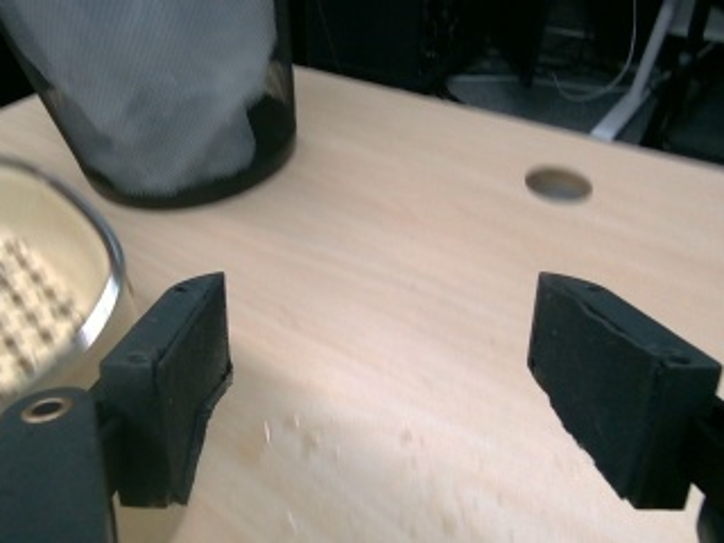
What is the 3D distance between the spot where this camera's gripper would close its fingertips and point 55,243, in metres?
0.140

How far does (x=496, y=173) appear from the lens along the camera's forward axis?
15.97 inches

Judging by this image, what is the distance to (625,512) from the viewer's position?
0.714ft

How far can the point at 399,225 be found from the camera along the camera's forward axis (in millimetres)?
360

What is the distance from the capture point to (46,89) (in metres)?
0.324

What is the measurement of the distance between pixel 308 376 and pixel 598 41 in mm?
2186

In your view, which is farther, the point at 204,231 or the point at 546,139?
the point at 546,139

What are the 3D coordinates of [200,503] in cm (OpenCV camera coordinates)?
(-7.4, 10.6, 21.9)

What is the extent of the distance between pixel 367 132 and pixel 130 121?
211 mm

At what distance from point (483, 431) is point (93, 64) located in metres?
0.314

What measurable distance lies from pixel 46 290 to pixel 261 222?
20.2 cm

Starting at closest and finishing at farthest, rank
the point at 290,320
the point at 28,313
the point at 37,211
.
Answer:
1. the point at 28,313
2. the point at 37,211
3. the point at 290,320

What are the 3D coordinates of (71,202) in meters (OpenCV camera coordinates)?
(-0.103, -0.025, 0.169)

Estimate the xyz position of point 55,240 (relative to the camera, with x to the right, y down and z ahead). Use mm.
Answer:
(-117, -12, 182)

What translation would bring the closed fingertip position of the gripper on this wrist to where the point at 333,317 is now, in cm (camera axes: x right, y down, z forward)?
(-2.0, 2.2, 18.4)

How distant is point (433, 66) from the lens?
1.849 meters

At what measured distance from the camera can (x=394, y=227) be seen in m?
0.358

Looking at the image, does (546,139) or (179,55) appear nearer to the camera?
(179,55)

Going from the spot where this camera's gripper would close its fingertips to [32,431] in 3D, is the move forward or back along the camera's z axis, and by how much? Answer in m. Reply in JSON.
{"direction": "back", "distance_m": 0.057}

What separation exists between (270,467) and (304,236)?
0.553ft

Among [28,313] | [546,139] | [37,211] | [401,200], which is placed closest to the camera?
[28,313]

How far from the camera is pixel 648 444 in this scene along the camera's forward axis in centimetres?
7.1

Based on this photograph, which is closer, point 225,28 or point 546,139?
point 225,28

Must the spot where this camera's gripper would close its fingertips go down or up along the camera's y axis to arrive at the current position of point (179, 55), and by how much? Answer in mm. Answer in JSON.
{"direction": "up", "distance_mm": 144}

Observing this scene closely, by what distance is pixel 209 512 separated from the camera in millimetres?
216

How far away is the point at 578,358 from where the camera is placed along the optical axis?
0.086 m

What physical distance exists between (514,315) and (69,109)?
0.327 metres
